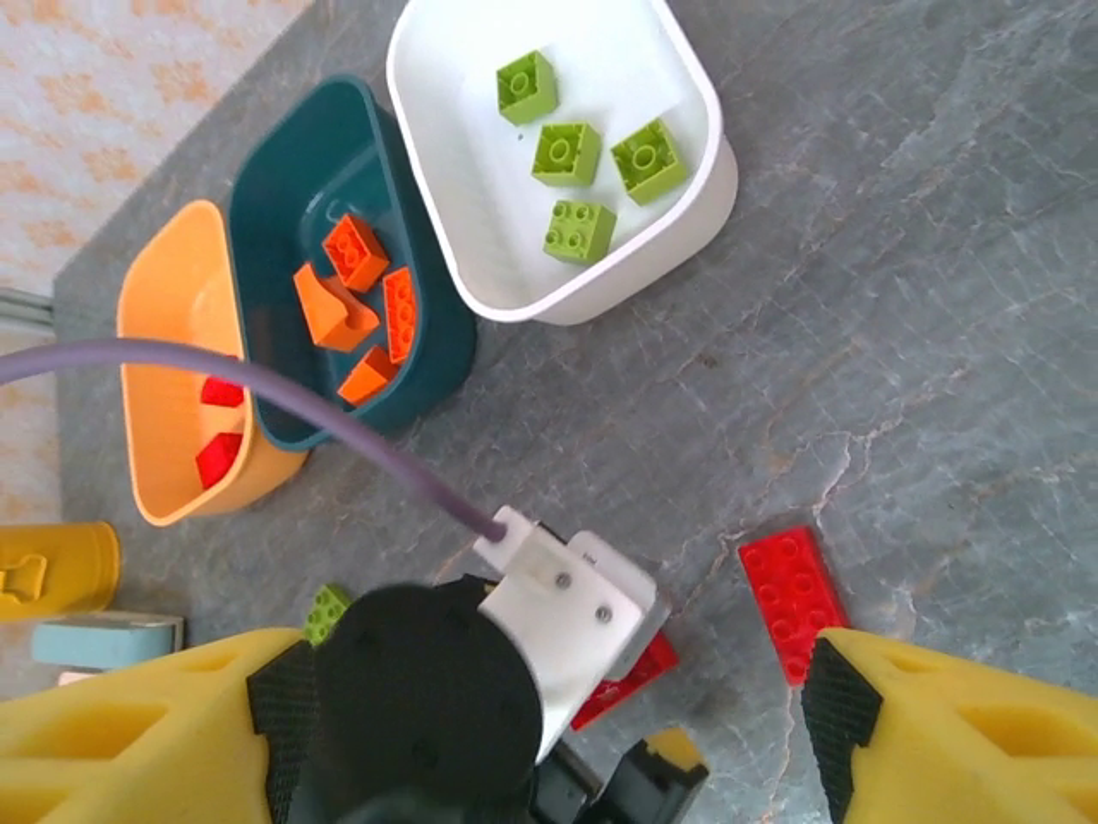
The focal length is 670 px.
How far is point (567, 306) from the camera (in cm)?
34.8
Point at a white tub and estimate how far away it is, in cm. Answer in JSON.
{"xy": [623, 59], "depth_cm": 39.9}
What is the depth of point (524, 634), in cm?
24.0
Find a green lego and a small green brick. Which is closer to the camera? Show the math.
Green lego: pixel (649, 162), depth: about 36.8 cm
Small green brick: pixel (524, 81), depth: about 42.0 cm
Compare the depths: 36.8 < 42.0
Closer: green lego
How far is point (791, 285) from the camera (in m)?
0.332
